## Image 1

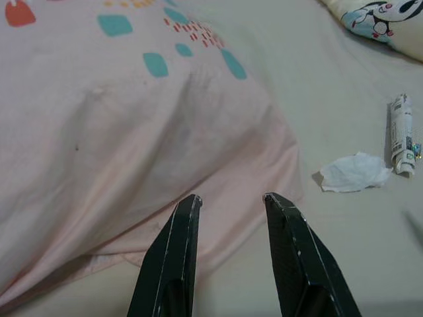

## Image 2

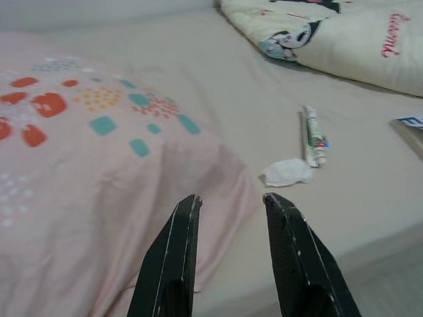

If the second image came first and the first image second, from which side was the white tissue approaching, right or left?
left
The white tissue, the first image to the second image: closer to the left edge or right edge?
left edge
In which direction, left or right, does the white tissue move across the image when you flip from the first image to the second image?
left
